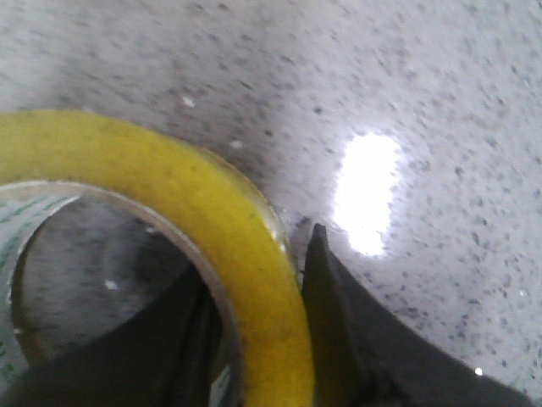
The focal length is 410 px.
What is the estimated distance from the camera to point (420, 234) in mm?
137

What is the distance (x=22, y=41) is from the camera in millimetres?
141

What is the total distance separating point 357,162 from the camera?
0.451 ft

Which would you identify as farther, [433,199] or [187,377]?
[433,199]

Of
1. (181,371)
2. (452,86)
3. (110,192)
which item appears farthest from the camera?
(452,86)

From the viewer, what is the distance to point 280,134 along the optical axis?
5.44 inches

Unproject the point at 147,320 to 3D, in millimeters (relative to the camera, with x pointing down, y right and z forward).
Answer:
(25, -23, 76)

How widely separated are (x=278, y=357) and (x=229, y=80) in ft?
0.29

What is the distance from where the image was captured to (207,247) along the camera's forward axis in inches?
3.48

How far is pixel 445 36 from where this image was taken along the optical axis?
0.443 feet

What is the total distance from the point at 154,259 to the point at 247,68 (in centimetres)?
7.2

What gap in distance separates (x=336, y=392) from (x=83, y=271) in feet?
0.34

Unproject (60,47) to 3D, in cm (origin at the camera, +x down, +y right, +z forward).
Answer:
(-4.6, -7.1, 14.1)

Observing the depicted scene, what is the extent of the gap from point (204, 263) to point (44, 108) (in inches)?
3.63

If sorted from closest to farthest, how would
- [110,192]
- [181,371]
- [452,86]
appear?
[181,371] < [110,192] < [452,86]

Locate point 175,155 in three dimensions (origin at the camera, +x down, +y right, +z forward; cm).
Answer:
(-0.6, -2.1, 9.0)

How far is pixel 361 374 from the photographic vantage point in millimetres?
62

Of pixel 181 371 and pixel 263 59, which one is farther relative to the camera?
pixel 263 59

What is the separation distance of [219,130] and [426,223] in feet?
0.25

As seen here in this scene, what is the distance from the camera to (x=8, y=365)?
129 mm

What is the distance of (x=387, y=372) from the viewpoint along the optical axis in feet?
0.20

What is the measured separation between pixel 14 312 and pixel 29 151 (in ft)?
0.26

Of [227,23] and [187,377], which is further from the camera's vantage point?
[227,23]
